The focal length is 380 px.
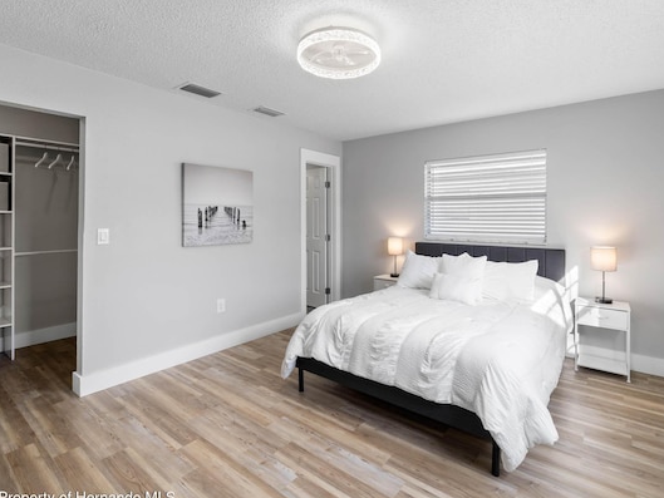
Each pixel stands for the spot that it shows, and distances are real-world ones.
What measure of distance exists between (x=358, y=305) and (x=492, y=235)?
2.00m

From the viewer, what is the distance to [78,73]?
2981 millimetres

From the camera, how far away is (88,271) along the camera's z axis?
3048mm

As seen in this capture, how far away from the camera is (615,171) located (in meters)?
3.38

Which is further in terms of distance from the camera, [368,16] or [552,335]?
[552,335]

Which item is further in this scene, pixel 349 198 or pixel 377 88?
pixel 349 198

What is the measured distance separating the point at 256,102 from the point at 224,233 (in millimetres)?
1347

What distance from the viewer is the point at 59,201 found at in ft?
14.3

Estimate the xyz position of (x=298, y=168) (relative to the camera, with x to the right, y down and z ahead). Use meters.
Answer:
(-0.42, -1.01, 4.84)

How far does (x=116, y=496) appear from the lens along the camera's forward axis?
1.91 m

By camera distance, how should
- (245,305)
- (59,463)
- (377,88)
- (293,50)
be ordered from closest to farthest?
1. (59,463)
2. (293,50)
3. (377,88)
4. (245,305)

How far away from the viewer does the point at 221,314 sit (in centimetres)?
405

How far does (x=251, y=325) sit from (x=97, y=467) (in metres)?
2.29

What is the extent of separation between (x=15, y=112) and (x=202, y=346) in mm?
2927

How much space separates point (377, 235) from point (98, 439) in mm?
3669

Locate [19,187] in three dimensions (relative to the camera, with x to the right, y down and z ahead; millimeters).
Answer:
(-3192, -627, 4065)

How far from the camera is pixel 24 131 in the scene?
393 cm

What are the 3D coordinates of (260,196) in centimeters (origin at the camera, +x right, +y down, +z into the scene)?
(-81, -60, 438)

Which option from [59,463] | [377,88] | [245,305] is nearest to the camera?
[59,463]

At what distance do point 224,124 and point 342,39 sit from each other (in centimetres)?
216

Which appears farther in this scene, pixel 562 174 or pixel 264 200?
pixel 264 200

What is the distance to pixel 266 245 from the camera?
14.8 ft

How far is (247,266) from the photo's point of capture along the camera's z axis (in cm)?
430
